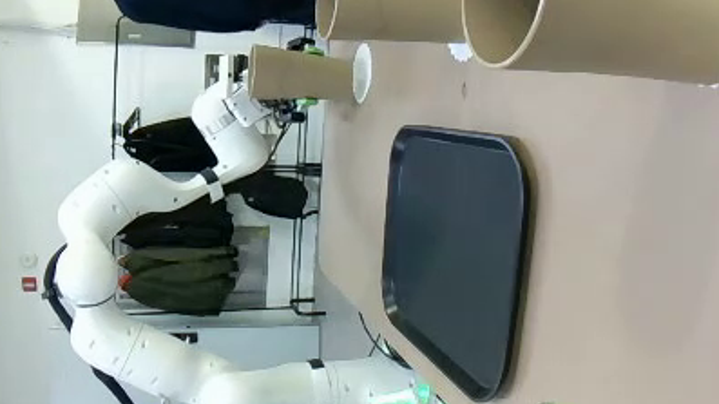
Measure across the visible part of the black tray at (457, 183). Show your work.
Actual size ≈ 26.7 cm
Opposite edges: (448, 376), (462, 133)
Size in pixels = sqrt((462 - 448)^2 + (376 - 133)^2) = 243 px
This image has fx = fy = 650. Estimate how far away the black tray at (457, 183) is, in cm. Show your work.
Distance from the camera = focal length * actual size / size in pixels = 650 * 26.7 / 243 = 71.4 cm
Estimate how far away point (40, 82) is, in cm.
396.1
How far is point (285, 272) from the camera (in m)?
4.84
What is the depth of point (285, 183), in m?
4.28
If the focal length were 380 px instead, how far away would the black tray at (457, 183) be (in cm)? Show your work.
Distance from the camera = focal length * actual size / size in pixels = 380 * 26.7 / 243 = 41.8 cm
